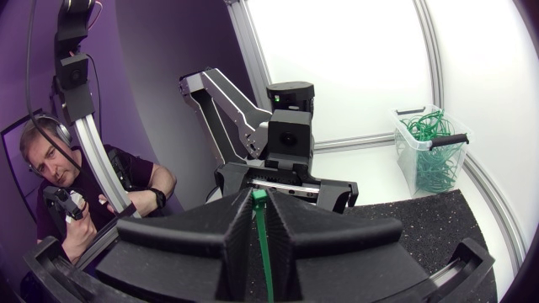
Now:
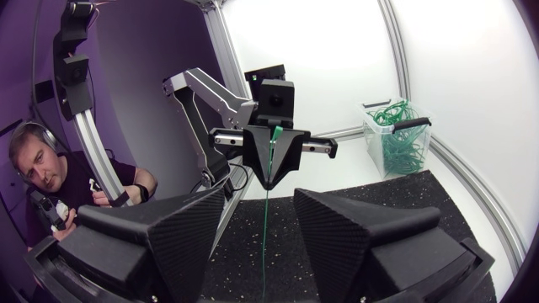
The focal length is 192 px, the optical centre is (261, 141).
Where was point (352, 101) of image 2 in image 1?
[385, 107]
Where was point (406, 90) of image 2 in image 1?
[439, 96]
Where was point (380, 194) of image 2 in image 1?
[408, 214]
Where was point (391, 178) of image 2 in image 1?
[421, 196]
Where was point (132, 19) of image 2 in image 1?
[155, 13]
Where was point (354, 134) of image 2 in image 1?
[384, 141]
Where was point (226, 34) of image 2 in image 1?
[252, 28]
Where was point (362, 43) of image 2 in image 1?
[396, 43]
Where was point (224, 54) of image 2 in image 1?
[249, 50]
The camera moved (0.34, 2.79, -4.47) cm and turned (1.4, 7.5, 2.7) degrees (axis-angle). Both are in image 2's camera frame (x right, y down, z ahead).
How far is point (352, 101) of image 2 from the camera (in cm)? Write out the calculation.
Match in image 1: (385, 107)
Lens distortion: too large to triangulate
Depth by eye ≈ 74.4 cm
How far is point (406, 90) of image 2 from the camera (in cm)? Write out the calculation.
Match in image 1: (439, 96)
Lens distortion: too large to triangulate
Depth by eye ≈ 62.0 cm
